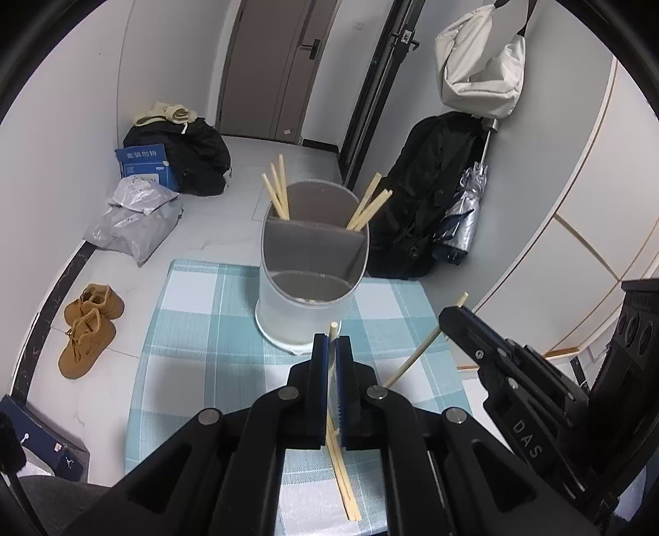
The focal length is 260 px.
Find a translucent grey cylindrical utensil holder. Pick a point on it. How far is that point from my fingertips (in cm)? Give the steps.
Where the fingertips would meet: at (328, 347), depth ≈ 13.1 cm
Translucent grey cylindrical utensil holder: at (288, 313), depth ≈ 25.5 cm
Ahead = object depth - fingertip depth = 25.5 - 13.1 = 12.4 cm
Right of the fingertips ≈ -4.1 cm
Down from the fingertips ≈ -0.3 cm
Total distance = √(ahead² + right² + down²) = √(12.4² + (-4.1)² + (-0.3)²) = 13.1 cm
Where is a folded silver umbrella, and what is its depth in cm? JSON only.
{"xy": [465, 215], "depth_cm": 44.2}
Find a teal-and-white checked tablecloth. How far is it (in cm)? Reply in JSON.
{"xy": [197, 313], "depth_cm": 30.9}
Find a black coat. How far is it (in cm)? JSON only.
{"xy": [428, 185], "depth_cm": 45.6}
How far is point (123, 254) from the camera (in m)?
0.81
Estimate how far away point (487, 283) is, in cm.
44.2
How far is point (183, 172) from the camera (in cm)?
99.7
